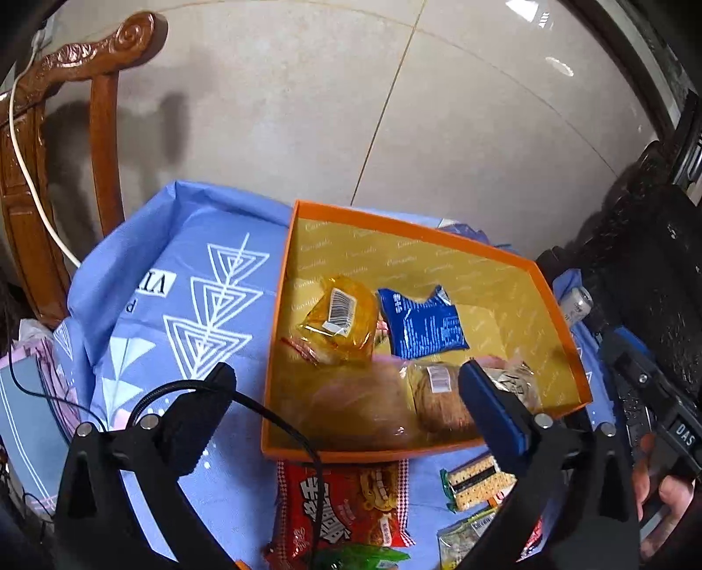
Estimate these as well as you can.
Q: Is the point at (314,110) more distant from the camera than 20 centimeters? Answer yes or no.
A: Yes.
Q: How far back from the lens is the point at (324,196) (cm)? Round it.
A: 41 centimeters.
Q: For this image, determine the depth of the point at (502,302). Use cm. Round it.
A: 38 centimeters.
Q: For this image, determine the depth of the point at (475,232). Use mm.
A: 431 millimeters.
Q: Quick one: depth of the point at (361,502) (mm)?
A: 173 millimeters.
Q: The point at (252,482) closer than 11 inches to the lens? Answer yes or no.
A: Yes.
